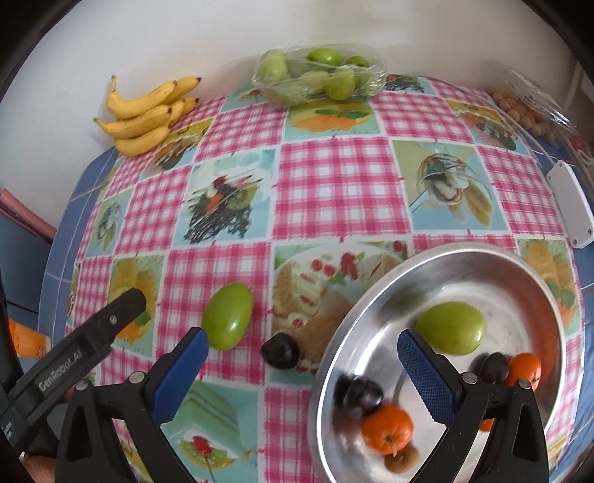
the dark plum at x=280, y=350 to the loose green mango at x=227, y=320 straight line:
44 mm
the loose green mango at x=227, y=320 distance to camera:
157 mm
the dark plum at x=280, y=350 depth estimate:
151 mm
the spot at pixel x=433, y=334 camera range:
132 mm
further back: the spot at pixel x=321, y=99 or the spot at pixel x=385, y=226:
the spot at pixel x=321, y=99
